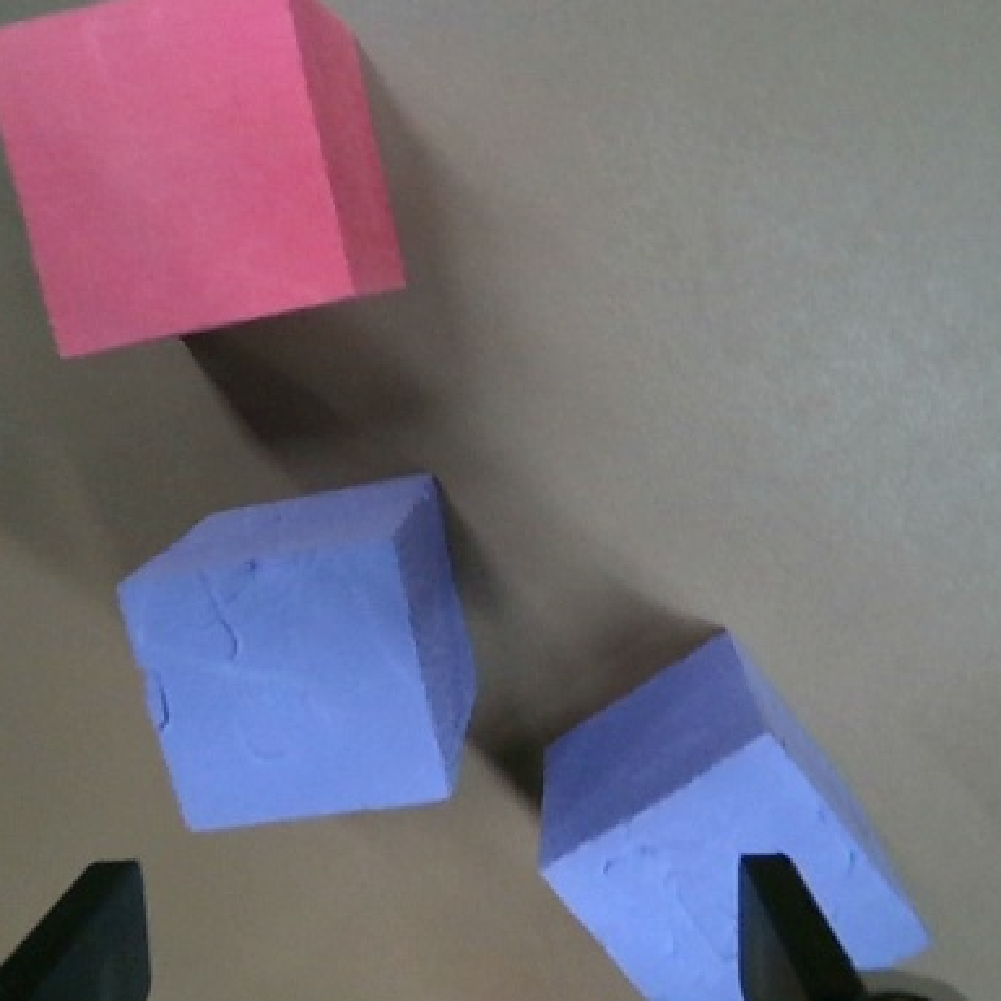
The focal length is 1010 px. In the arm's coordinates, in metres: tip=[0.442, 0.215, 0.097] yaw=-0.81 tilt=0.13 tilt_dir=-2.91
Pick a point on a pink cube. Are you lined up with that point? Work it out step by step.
Pink cube: at (183, 123)
Where the gripper would land: (491, 640)
Offset right in the image ≈ -0.049 m
Offset up in the image ≈ 0.121 m
Image right, in the arm's axes = (cos(yaw), sin(yaw)) = (cos(-0.81), sin(-0.81)) = (0.689, -0.724)
Image up, in the arm's axes = (-sin(yaw), cos(yaw)) = (0.724, 0.689)
Move = offset right × image right + offset up × image up = -0.049 × (0.689, -0.724) + 0.121 × (0.724, 0.689) = (0.054, 0.119) m
Goal = tip + move = (0.442, 0.215) + (0.054, 0.119) = (0.496, 0.334) m
Length of the move = √(0.054² + 0.119²) = 0.131 m
Lined up (within 0.02 m)? 0.131 ≥ 0.02, so no
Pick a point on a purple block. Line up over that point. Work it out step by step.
Purple block: at (698, 773)
Where the gripper would land: (491, 640)
Offset right in the image ≈ 0.047 m
Offset up in the image ≈ -0.007 m
Image right, in the arm's axes = (cos(yaw), sin(yaw)) = (cos(-0.81), sin(-0.81)) = (0.689, -0.724)
Image up, in the arm's axes = (-sin(yaw), cos(yaw)) = (0.724, 0.689)
Move = offset right × image right + offset up × image up = 0.047 × (0.689, -0.724) + (-0.007) × (0.724, 0.689) = (0.027, -0.039) m
Goal = tip + move = (0.442, 0.215) + (0.027, -0.039) = (0.469, 0.176) m
Length of the move = √(0.027² + (-0.039)²) = 0.047 m
Already lined up (within 0.02 m)? 0.047 ≥ 0.02, so no
